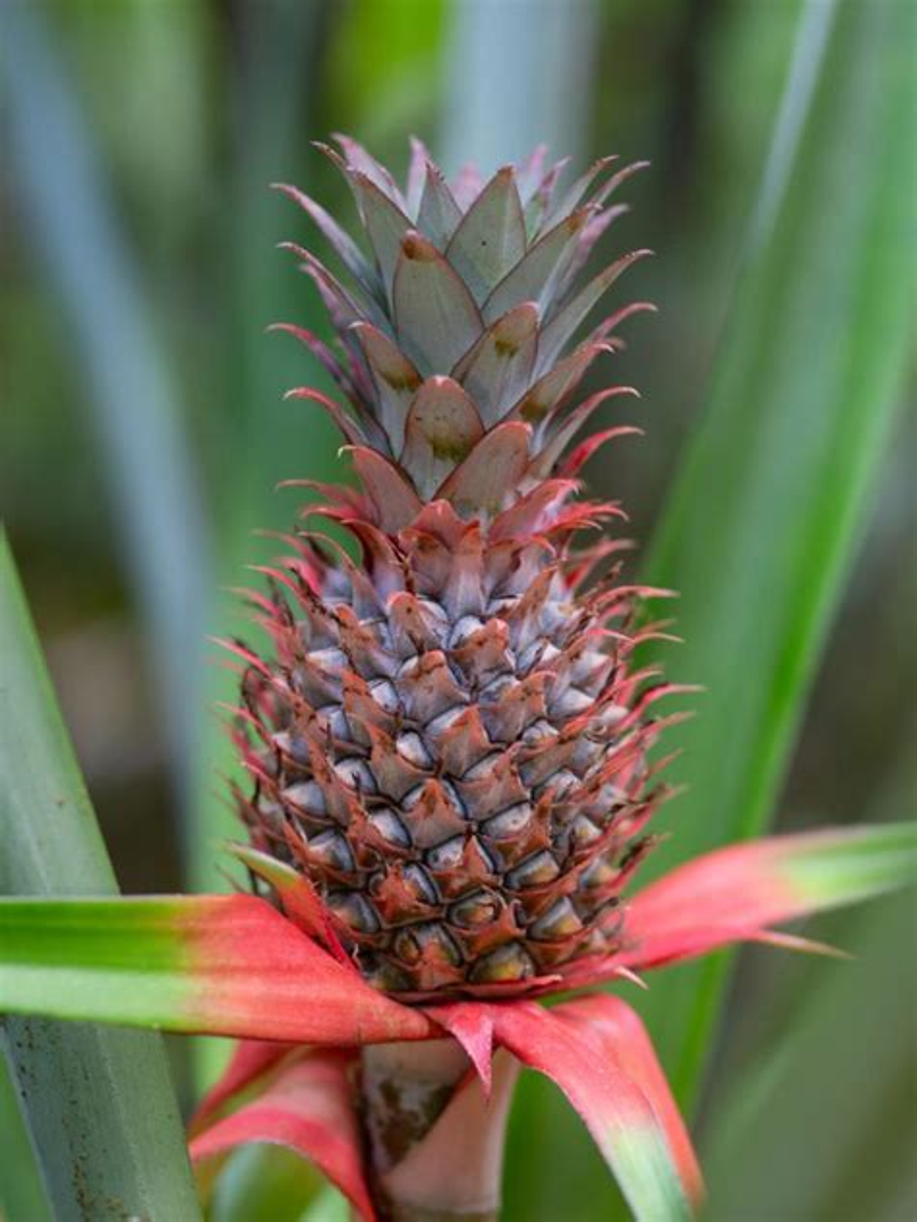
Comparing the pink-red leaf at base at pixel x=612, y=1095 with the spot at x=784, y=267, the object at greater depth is the spot at x=784, y=267.
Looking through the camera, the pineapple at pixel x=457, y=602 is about 17.8 in away.
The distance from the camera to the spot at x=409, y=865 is 17.5 in.
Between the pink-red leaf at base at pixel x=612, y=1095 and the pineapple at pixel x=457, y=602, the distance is 4.1 in.
